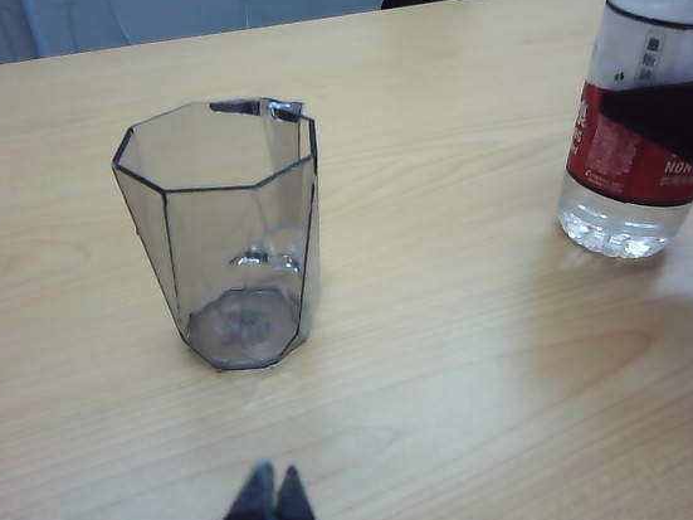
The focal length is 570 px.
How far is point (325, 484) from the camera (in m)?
0.218
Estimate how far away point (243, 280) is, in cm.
22.7
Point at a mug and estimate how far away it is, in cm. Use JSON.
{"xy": [223, 244], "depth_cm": 21.4}
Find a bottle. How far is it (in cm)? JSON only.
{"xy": [624, 199], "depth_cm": 29.9}
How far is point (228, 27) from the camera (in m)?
1.771
